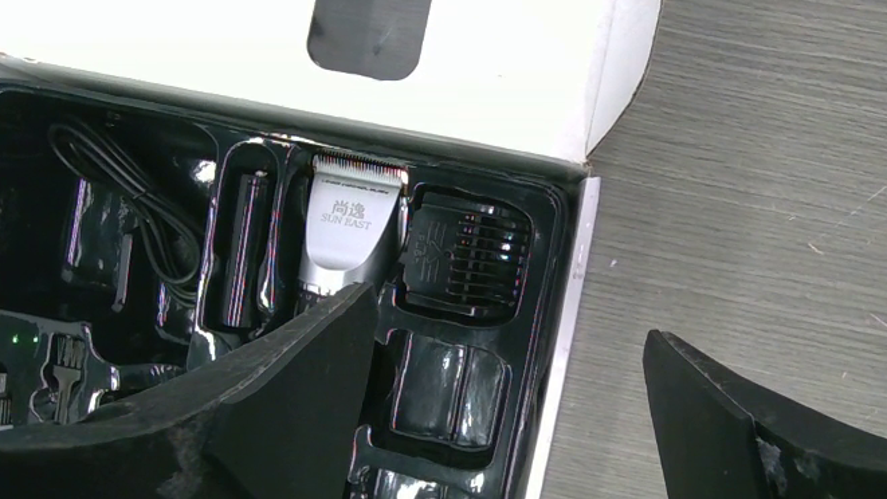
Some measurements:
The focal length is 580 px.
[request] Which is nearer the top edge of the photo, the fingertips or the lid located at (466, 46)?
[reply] the lid located at (466, 46)
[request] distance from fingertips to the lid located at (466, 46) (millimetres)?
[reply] 128 mm
